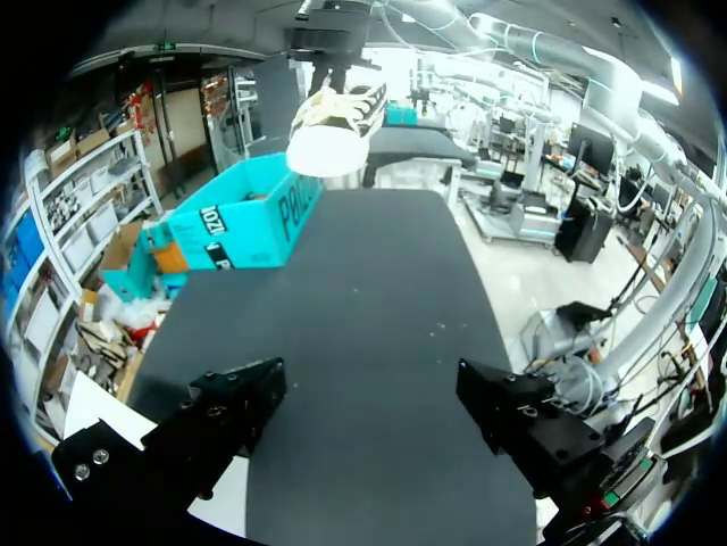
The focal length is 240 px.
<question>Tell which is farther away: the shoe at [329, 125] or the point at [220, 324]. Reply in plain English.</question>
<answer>The point at [220, 324], it's more distant.</answer>
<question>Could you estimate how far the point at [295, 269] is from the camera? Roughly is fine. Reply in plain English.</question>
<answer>About 0.48 m from the camera.</answer>
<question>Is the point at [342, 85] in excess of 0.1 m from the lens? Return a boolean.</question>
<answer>True</answer>
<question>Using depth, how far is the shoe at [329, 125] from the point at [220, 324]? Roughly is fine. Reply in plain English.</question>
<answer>About 0.37 m.</answer>
